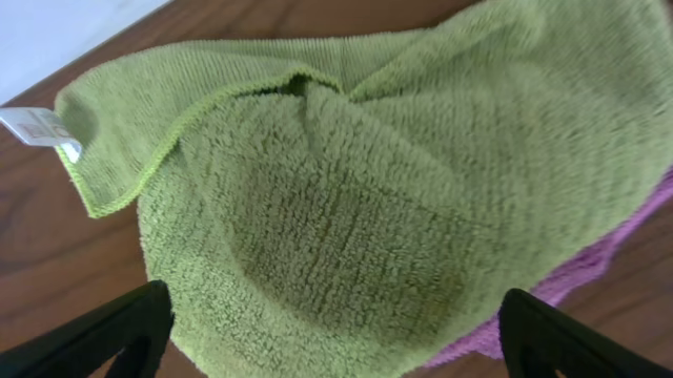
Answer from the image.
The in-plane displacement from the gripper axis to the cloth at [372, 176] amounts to 0.01 m right and 0.03 m up.
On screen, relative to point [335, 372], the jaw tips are higher.
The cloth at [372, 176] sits 0.04 m from the gripper's fingertips.
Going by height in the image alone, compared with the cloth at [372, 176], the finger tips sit lower.
